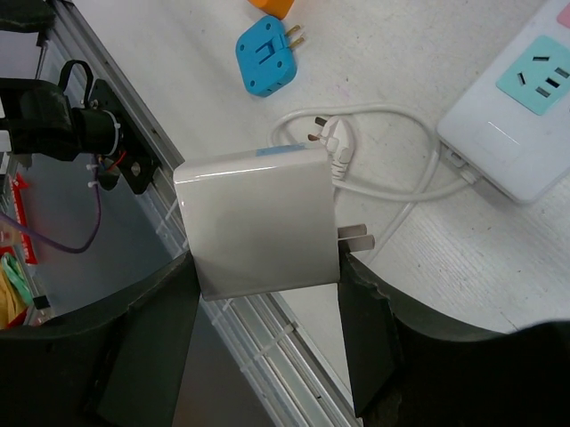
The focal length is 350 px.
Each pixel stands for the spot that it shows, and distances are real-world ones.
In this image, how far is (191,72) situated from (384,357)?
426 millimetres

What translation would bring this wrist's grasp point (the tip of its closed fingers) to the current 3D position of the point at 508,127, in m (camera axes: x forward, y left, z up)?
(0.063, -0.144, 0.073)

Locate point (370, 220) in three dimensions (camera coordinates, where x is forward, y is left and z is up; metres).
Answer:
(0.303, -0.074, -0.001)

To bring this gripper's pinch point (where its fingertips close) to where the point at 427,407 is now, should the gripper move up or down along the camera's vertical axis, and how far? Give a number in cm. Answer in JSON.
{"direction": "down", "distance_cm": 1.6}

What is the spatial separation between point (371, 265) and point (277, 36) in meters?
0.228

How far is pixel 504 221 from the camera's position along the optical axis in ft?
0.800

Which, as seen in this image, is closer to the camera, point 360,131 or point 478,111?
point 478,111

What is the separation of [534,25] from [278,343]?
342 mm

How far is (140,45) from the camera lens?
48.1 centimetres

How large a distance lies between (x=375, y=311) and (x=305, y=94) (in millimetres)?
283

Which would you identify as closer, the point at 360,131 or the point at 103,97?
the point at 360,131

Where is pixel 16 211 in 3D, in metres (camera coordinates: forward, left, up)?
(0.801, 0.625, 0.017)

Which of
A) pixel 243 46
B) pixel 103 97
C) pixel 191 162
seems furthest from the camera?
pixel 103 97

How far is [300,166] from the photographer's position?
0.122 meters

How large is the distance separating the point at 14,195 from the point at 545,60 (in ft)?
3.224

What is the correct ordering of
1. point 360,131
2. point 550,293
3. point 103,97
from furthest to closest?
point 103,97, point 360,131, point 550,293

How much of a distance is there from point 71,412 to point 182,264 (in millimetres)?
64

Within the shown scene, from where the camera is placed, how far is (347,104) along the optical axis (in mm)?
306

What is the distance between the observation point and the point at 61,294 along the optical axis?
71.5 centimetres

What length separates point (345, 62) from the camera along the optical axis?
30.4 centimetres

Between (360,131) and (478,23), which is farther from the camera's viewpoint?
(360,131)

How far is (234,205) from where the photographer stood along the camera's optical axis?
0.412 feet

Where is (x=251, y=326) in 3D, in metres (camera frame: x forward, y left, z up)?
(0.401, 0.039, -0.124)

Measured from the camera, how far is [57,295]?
728mm

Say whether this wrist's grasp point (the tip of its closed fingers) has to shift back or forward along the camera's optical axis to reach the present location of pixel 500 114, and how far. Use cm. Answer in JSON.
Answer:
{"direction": "forward", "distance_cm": 6.5}

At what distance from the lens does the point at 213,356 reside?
448 mm

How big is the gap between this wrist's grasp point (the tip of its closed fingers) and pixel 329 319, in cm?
20.8
